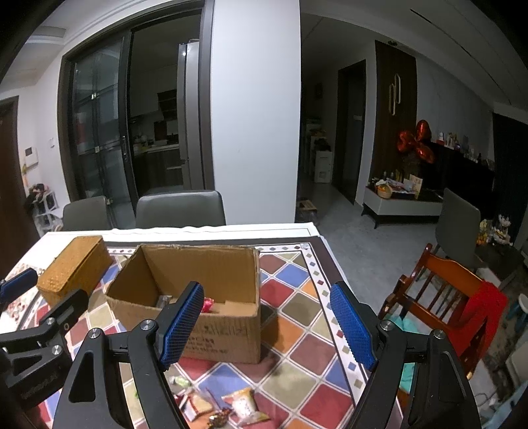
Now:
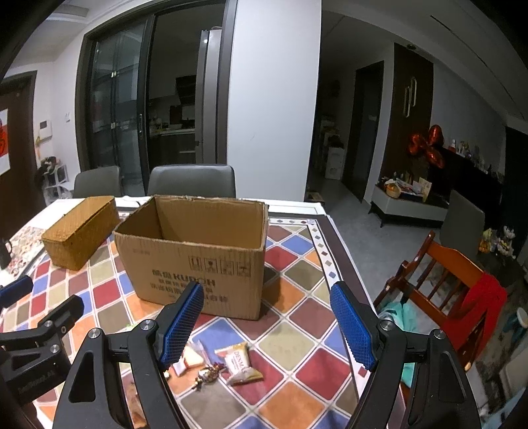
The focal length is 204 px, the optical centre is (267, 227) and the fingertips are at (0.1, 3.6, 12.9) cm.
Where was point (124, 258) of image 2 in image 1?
[119, 318]
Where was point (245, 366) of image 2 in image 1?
[252, 410]
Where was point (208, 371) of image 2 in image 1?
[218, 417]
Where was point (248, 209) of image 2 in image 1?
[238, 256]
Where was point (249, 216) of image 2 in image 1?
[240, 264]
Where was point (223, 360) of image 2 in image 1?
[231, 406]
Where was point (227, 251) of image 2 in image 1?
[221, 318]
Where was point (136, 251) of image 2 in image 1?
[130, 314]
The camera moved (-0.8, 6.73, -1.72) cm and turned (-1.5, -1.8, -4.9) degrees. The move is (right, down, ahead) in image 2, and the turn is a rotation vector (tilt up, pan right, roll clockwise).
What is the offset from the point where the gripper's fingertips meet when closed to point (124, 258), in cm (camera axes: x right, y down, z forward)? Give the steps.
Match in image 1: (119, 318)
Lens distortion: too large to triangulate
Depth by eye ≈ 26.1 cm
Right of the camera ≈ -22.3 cm
Down from the camera ≈ 5.0 cm
Offset = (right, down, depth) - fingertips = (-22.3, 5.0, 26.1) - (0.1, 3.6, 12.9) = (-22.4, 1.4, 13.2) cm
Would the fingertips close on that exact spot? no
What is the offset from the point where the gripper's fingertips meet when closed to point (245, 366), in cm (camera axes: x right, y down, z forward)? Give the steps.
Match in image 1: (252, 410)
Lens distortion: too large to triangulate
Depth by eye ≈ 22.2 cm
Right of the camera ≈ -2.8 cm
Down from the camera ≈ 18.3 cm
Offset = (right, down, depth) - fingertips = (-2.8, 18.3, 22.2) - (0.1, 3.6, 12.9) = (-2.9, 14.7, 9.3) cm
Would the fingertips close on that exact spot? no
